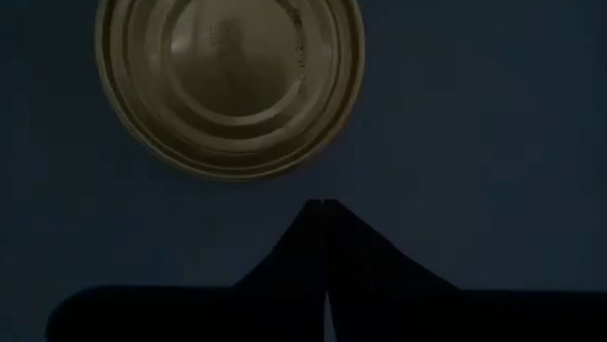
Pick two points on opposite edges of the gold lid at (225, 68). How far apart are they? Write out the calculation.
True span ≈ 10.4 cm
Edges: (98, 68), (363, 68)
Apparent span = 363 - 98 = 265 px
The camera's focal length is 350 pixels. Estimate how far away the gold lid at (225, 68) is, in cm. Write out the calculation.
Depth = focal length × true span / apparent span = 350 × 10.4 / 265 = 13.7 cm
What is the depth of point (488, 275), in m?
0.177
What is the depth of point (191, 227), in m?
0.148
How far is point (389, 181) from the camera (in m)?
0.161
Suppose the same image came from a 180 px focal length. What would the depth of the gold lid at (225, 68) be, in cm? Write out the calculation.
Depth = focal length × true span / apparent span = 180 × 10.4 / 265 = 7.1 cm
